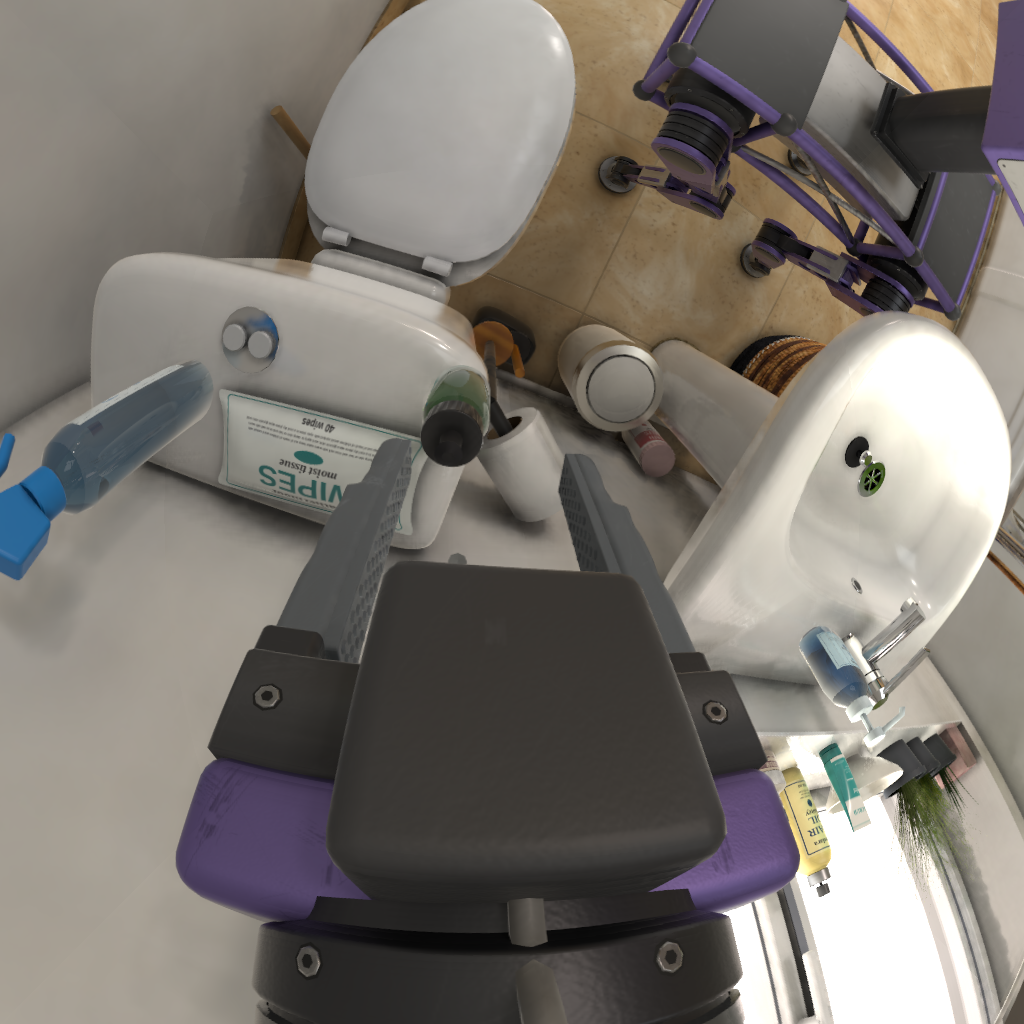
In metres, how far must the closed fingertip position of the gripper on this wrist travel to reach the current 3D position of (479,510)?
0.336

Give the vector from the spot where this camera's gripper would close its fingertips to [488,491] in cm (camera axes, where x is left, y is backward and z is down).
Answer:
(2.0, -38.0, -0.8)

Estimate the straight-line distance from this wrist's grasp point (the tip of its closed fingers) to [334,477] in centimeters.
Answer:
17.9

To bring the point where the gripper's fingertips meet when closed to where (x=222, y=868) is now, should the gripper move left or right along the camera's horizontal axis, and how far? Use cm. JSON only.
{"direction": "left", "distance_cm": 2.3}

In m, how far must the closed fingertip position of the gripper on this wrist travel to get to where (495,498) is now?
0.373

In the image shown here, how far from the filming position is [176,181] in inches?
13.92

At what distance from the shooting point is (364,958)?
2.2cm

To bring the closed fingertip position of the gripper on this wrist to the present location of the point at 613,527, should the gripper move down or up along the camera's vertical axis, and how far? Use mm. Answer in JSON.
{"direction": "down", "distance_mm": 22}

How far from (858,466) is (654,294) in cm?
69.9

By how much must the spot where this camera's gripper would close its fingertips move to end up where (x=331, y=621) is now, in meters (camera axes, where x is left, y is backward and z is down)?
(0.026, 0.087, 0.039)

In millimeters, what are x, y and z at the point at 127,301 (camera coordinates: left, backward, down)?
(315, -235, -172)

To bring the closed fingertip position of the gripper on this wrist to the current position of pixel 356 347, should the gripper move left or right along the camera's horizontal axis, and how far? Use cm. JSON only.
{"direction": "left", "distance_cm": 9.9}

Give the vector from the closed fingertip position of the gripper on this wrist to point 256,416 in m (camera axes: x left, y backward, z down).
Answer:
(0.178, -0.115, -0.052)

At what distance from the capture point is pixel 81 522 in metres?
0.237

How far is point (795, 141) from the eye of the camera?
32.3cm

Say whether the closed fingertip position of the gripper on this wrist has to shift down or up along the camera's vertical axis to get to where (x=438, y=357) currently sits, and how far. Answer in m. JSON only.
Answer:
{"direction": "up", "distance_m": 0.089}

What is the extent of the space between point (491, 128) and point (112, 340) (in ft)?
1.720

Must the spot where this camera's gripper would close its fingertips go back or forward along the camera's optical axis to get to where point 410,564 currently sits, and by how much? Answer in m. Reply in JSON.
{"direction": "back", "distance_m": 0.118}

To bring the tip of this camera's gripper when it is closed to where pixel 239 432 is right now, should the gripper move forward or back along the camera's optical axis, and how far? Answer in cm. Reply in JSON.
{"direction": "forward", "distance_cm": 11.6}

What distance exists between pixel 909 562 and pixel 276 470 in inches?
32.44
